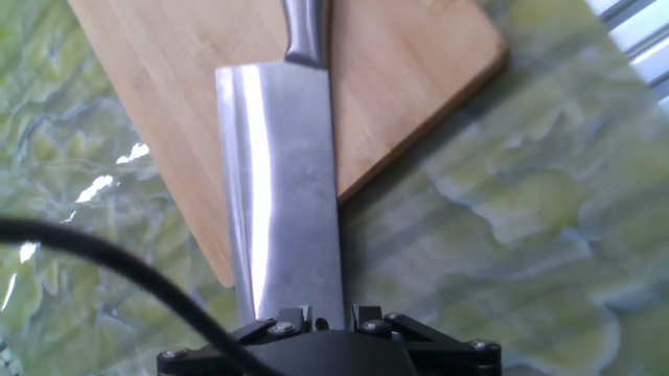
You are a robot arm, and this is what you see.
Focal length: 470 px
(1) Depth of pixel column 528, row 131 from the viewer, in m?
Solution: Looks like 0.245 m.
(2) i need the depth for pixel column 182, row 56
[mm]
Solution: Depth: 342 mm.
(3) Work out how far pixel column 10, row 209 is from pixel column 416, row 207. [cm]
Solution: It comes to 45.0 cm.
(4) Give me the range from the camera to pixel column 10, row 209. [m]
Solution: It's about 0.499 m away.
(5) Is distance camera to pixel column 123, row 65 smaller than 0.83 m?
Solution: Yes.
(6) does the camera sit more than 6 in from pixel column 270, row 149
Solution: Yes.
